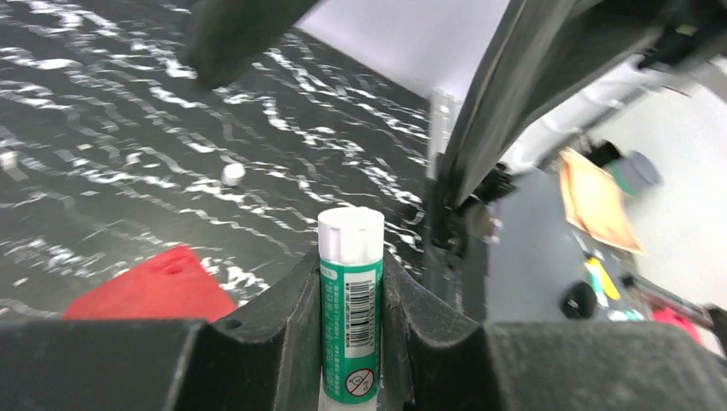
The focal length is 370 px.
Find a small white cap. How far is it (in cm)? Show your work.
Location: (349, 224)
Edge pixels: (318, 236), (383, 236)
Size in the image = 383 - 318 = 65 px
Physical size ≈ 1.9 cm
Distance = focal length * physical size / size in the image = 370 * 1.9 / 65 = 10.8 cm
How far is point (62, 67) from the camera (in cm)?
43.6
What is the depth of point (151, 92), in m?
0.477
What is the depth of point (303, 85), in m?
0.618
